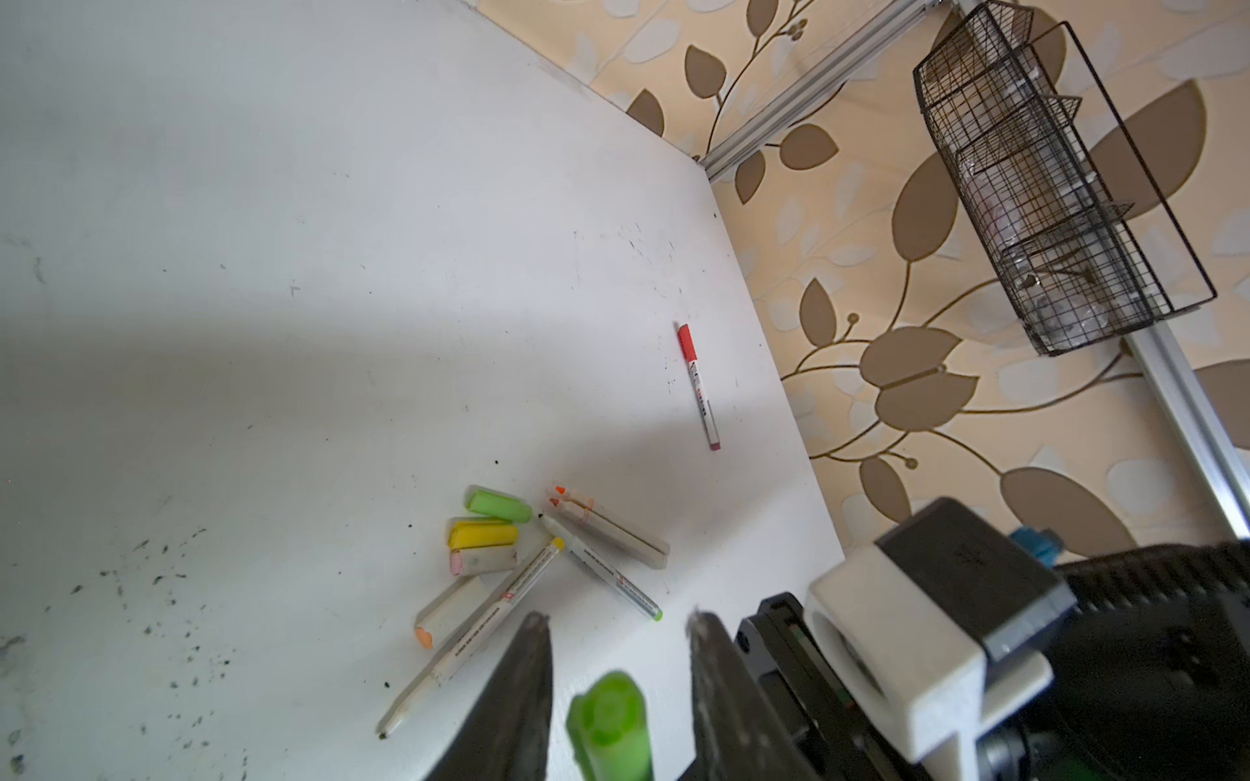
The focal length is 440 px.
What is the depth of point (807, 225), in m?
0.758
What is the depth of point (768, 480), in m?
0.575
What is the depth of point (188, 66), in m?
0.229
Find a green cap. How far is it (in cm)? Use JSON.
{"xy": [605, 725], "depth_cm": 7.3}
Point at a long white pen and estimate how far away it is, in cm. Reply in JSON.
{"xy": [484, 627], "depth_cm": 23.9}
